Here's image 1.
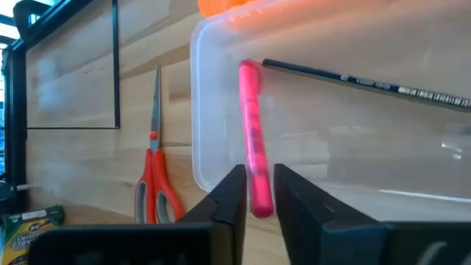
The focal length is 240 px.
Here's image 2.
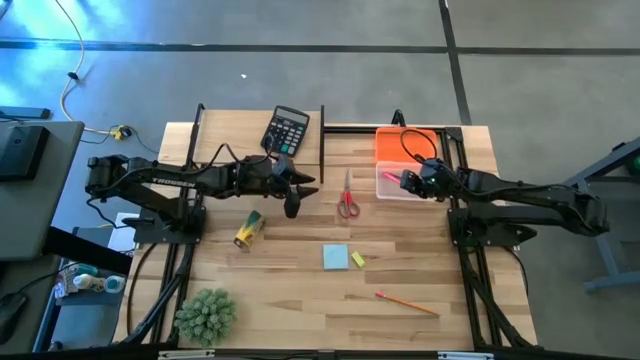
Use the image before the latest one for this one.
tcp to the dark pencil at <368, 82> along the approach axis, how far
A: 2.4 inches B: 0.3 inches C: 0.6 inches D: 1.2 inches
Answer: A
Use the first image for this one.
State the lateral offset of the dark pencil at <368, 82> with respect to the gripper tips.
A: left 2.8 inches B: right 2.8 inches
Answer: B
